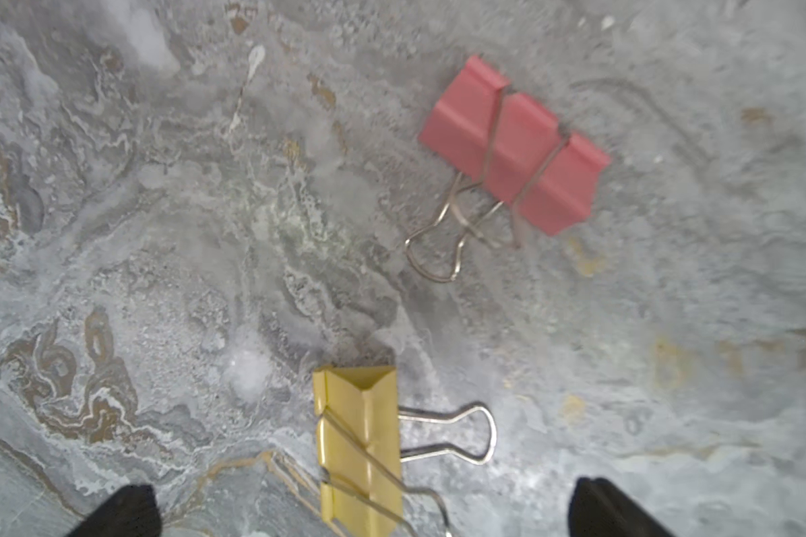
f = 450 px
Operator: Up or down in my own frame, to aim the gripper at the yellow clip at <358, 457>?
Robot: Down.
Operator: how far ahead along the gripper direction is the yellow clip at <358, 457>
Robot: About 0.034 m.
